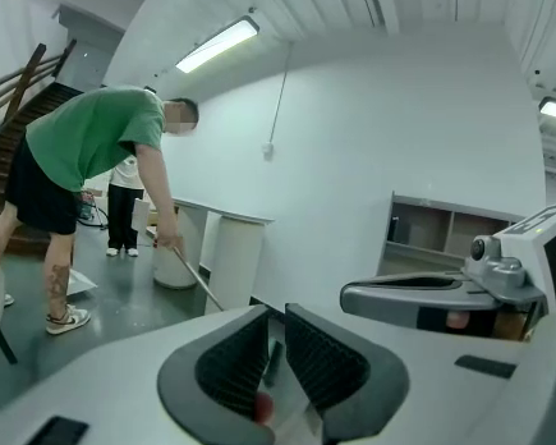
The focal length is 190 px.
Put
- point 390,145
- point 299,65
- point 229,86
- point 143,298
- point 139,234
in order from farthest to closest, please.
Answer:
1. point 139,234
2. point 229,86
3. point 299,65
4. point 143,298
5. point 390,145

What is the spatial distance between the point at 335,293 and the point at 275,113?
1526 millimetres

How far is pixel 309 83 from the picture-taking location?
1391 millimetres

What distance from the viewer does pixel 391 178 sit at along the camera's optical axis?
40.60 inches

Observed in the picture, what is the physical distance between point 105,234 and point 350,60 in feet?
11.50

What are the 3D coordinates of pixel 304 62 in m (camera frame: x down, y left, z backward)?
(-1.468, -0.246, -1.438)

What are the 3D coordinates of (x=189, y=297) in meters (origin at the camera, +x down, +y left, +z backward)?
(0.603, 0.702, -1.421)

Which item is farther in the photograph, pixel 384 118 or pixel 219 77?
pixel 219 77

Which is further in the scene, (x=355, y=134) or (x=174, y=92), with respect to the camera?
(x=174, y=92)

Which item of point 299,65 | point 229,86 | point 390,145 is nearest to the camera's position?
point 390,145

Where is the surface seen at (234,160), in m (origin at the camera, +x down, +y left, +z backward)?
(-0.601, 0.423, -1.791)

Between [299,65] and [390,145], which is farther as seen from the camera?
[299,65]

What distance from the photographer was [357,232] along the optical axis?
44.36 inches

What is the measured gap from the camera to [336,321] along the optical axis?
0.08m

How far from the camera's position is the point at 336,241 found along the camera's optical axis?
47.01 inches

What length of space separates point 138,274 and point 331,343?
1.97m

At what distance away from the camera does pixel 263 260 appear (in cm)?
150.1

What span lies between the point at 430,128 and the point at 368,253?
33.52 inches

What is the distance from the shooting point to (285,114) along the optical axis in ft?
4.92

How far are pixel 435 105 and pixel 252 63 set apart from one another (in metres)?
1.95

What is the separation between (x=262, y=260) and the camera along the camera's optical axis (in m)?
1.50

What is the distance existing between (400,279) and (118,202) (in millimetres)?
2377

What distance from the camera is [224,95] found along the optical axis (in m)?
2.03
